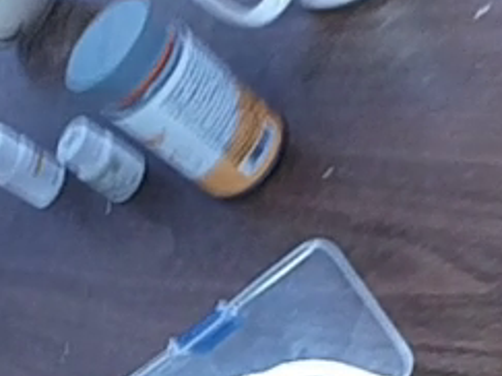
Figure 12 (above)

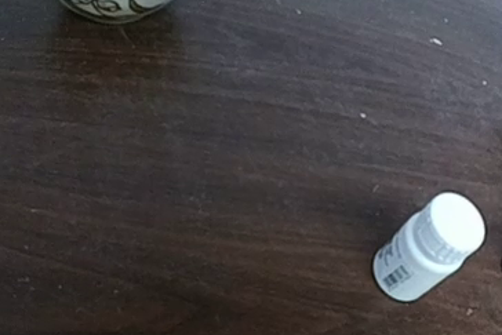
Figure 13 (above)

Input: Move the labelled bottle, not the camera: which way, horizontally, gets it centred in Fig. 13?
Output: left
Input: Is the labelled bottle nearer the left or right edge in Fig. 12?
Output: left
